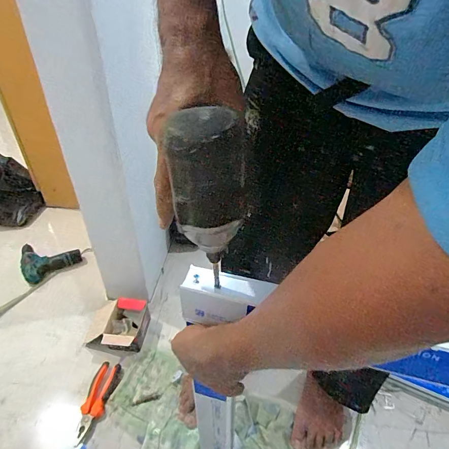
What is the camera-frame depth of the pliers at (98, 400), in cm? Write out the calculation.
Edge pixels: (117, 363), (75, 448)
Actual size across the line of sight ≈ 23.2 cm
Apparent size = √((117 - 75)² + (448 - 363)²) = 95 px
Focal length ≈ 330 px
Distance from the camera = focal length · actual size / apparent size = 330 · 23.2 / 95 = 80.6 cm
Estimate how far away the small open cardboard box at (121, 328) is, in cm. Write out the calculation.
Edge pixels: (90, 325), (148, 325)
Actual size across the line of sight ≈ 16.9 cm
Apparent size = 148 - 90 = 58 px
Distance from the camera = focal length · actual size / apparent size = 330 · 16.9 / 58 = 96.2 cm
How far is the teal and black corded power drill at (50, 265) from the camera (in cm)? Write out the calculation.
Edge pixels: (21, 254), (82, 260)
Actual size across the line of sight ≈ 21.7 cm
Apparent size = √((82 - 21)² + (260 - 254)²) = 61 px
Distance from the camera = focal length · actual size / apparent size = 330 · 21.7 / 61 = 117.4 cm
